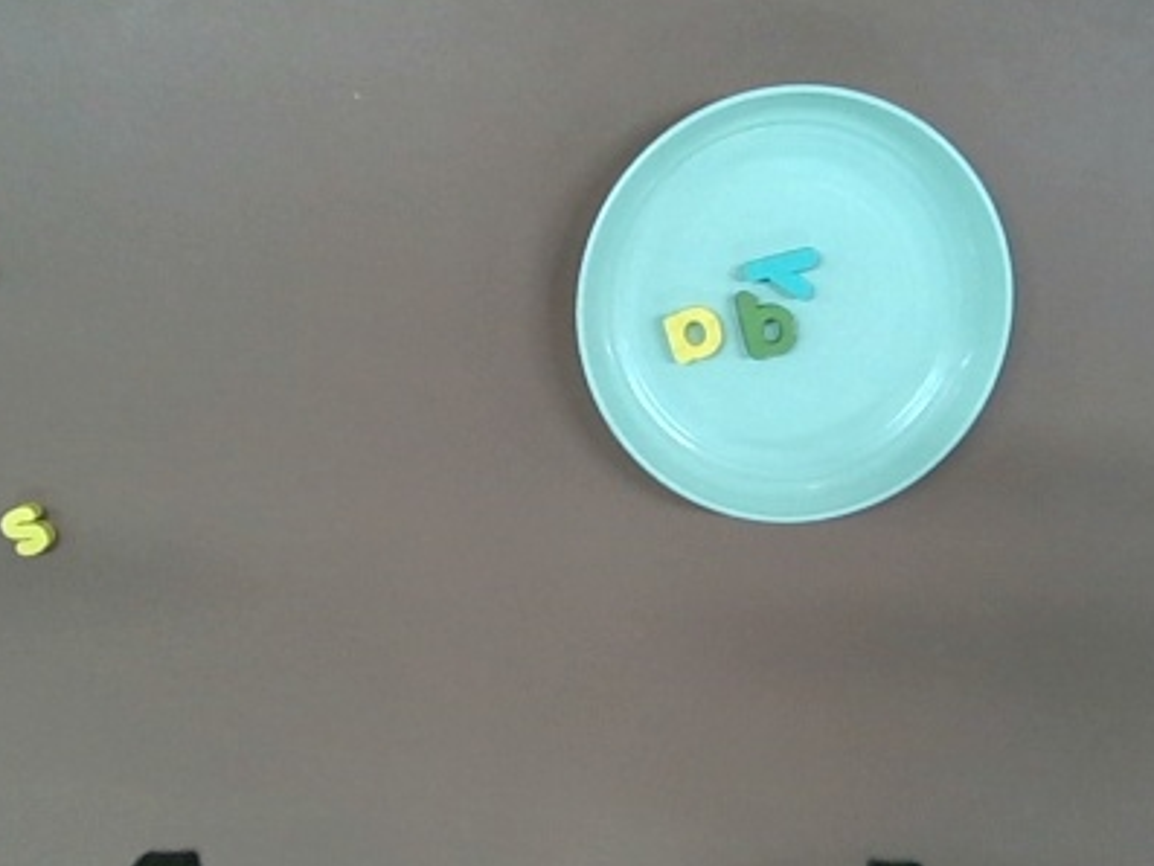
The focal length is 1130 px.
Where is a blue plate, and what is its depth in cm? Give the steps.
Position in the image: (789, 390)
Edge pixels: (793, 88), (793, 521)
Size in the image = 521 - 88 = 433 px
True size: about 19.9 cm
Depth = focal length * true size / size in the image = 1130 * 19.9 / 433 = 51.9 cm
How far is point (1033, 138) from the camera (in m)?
0.515
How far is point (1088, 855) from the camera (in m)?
0.618
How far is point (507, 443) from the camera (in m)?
0.554
